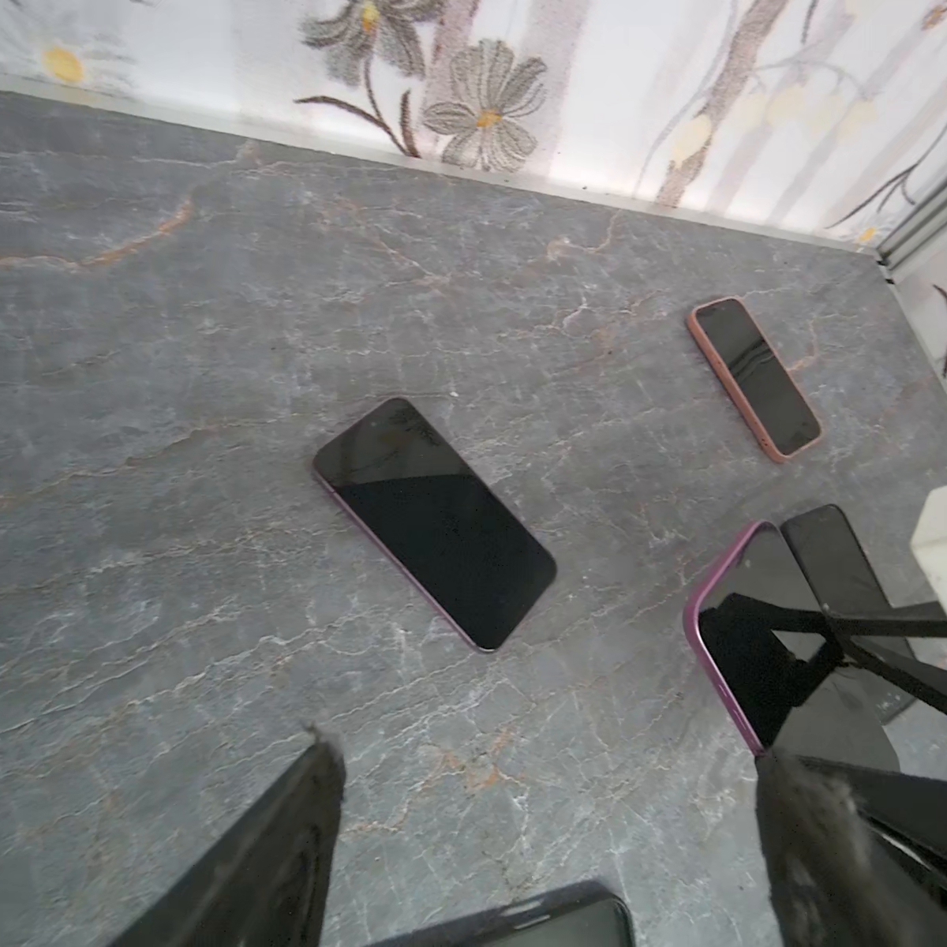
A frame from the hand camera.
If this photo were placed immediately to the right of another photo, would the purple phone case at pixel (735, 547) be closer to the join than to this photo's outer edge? No
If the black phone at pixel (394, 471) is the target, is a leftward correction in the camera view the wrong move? No
